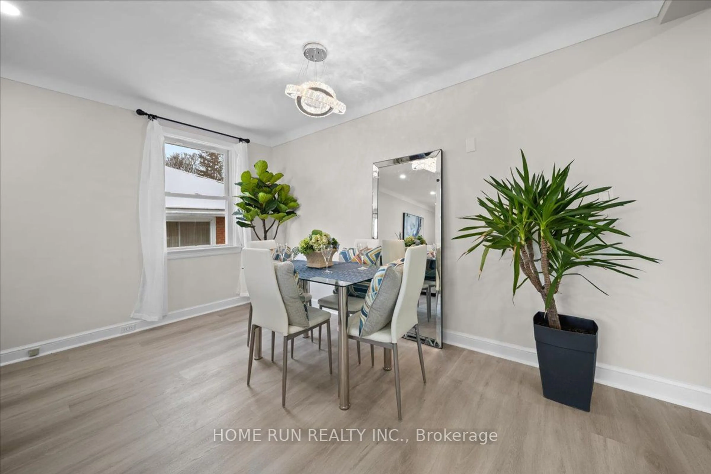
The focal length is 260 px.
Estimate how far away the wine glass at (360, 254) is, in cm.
263.5
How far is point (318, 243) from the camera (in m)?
2.314
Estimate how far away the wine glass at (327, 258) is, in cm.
231.8
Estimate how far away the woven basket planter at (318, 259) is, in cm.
235.5
